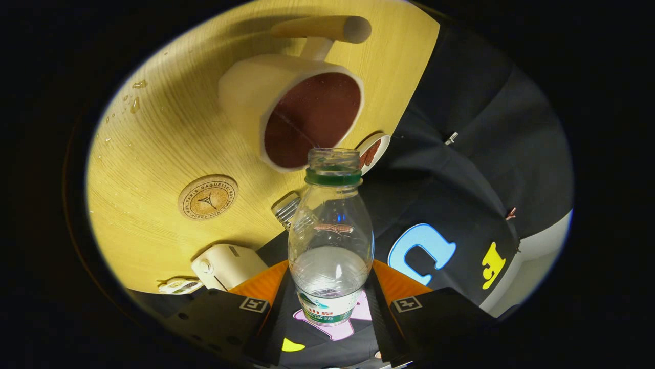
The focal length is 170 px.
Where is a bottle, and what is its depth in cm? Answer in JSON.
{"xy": [330, 246], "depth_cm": 9.3}
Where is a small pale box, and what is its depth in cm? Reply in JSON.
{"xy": [227, 265], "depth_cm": 24.7}
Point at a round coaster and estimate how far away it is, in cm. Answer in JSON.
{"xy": [207, 197], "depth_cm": 19.4}
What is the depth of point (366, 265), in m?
0.100
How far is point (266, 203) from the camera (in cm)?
34.6
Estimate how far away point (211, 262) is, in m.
0.234
